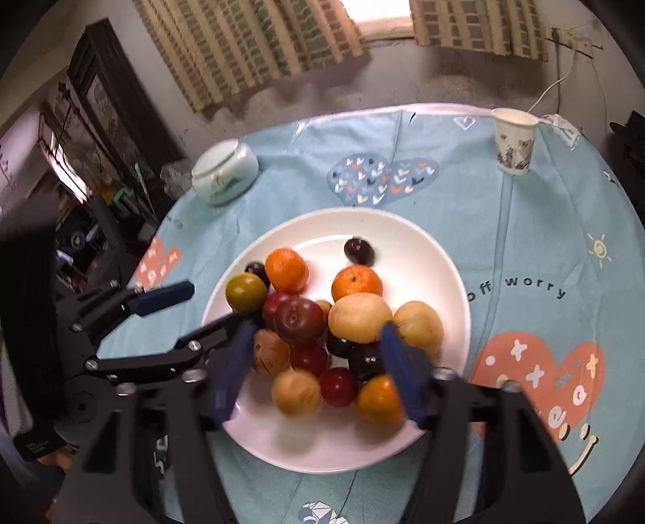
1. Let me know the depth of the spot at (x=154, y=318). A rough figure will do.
13 inches.
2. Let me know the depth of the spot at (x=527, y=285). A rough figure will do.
7 inches.
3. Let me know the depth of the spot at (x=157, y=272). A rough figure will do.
15 inches.
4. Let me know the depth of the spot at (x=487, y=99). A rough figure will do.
25 inches.
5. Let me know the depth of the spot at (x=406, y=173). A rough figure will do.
13 inches.
